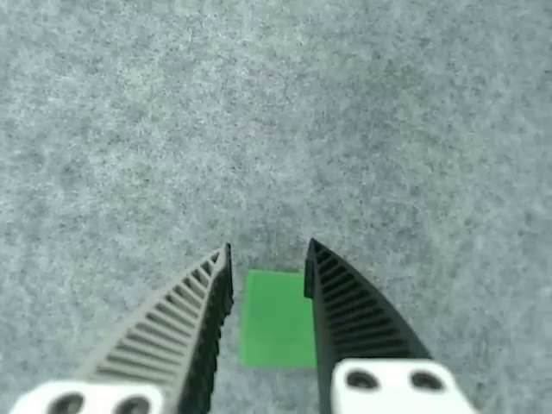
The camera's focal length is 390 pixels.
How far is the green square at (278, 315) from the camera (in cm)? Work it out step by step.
Real size ≈ 3.6 cm
Edges: (276, 366), (280, 271)
Size in pixels = √((280 − 276)² + (366 − 271)²) = 95 px
Distance = focal length × real size ÷ size in pixels = 390 × 3.6 ÷ 95 = 14.8 cm
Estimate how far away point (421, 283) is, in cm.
16.9
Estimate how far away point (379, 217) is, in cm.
16.9
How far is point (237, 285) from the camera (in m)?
0.157
